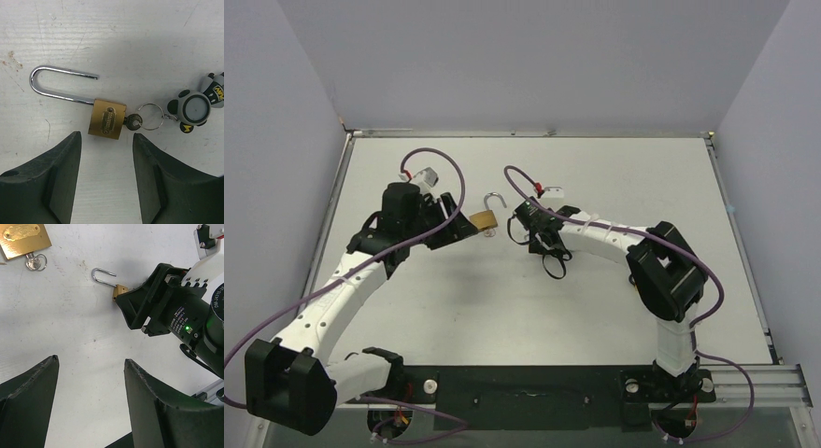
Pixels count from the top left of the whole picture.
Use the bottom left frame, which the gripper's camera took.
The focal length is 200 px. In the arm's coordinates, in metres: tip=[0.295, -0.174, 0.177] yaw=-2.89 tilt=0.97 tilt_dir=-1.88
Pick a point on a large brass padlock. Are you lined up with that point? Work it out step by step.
Large brass padlock: at (21, 238)
Spot straight below the gripper: (21, 339)
Gap right in the picture: about -0.002 m
Gap up in the picture: about 0.130 m
Picture right, in the arm's axes = (cos(yaw), sin(yaw)) = (cos(-2.89), sin(-2.89)) = (-0.969, -0.249)
Picture up, in the arm's axes = (-sin(yaw), cos(yaw)) = (0.249, -0.969)
Move = gap right * picture right + gap up * picture up = -0.002 * (-0.969, -0.249) + 0.130 * (0.249, -0.969) = (0.034, -0.125) m
New position = tip + move = (0.295, -0.174) + (0.034, -0.125) = (0.329, -0.299) m
Length of the move = sqrt(0.034^2 + (-0.125)^2) = 0.130 m
Lined up (within 0.02 m)? 0.130 >= 0.02, so no
